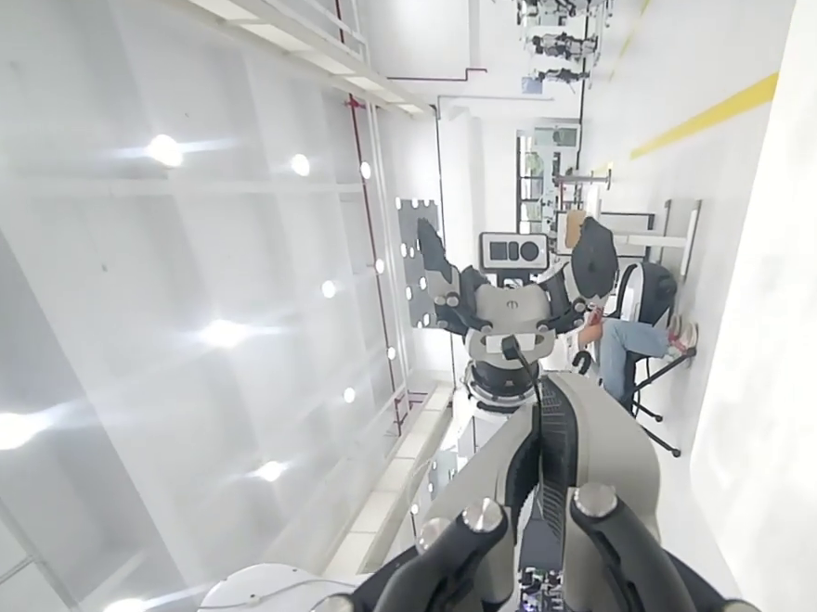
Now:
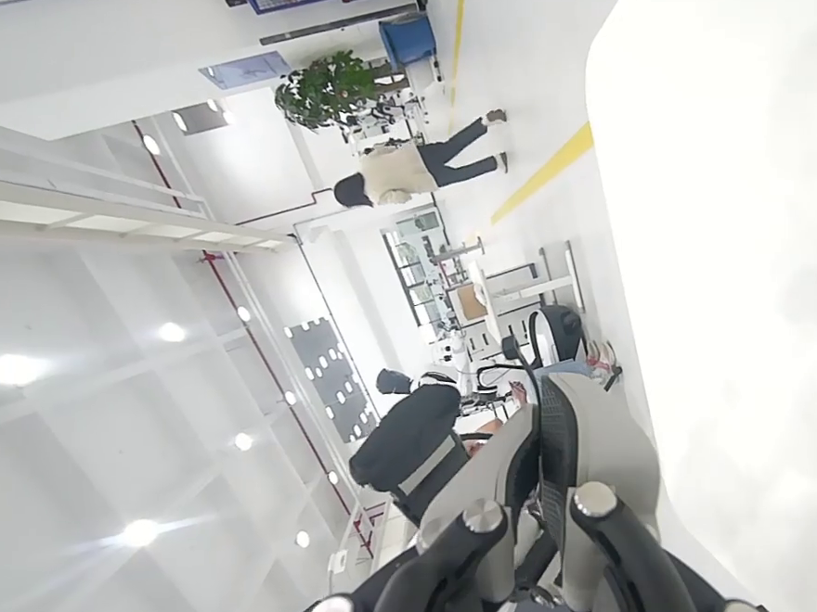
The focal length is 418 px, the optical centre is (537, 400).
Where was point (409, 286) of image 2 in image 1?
[523, 199]
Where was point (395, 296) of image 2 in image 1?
[506, 205]
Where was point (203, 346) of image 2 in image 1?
[322, 188]
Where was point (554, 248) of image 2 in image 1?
[683, 204]
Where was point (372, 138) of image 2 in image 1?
[545, 27]
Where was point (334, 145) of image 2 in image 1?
[506, 22]
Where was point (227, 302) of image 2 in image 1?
[355, 154]
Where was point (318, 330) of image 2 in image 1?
[425, 212]
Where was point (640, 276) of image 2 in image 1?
[765, 225]
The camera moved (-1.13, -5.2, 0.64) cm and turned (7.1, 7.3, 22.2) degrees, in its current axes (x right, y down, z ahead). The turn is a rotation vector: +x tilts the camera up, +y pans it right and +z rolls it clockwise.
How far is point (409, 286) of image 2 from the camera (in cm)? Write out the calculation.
In image 1: (523, 199)
Lens distortion: small
With the camera's turn undone = (523, 199) rotated by (-7.1, -7.3, -22.2) degrees = (409, 284)
Shift in y = 284 − 286 = -2 px, too small to triangulate
Depth by eye ≈ 639.9 cm
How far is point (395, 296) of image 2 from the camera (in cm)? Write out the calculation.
In image 1: (506, 205)
Lens distortion: small
With the camera's turn undone = (506, 205) rotated by (-7.1, -7.3, -22.2) degrees = (395, 295)
Shift in y = 295 − 296 = -1 px, too small to triangulate
Depth by eye ≈ 661.3 cm
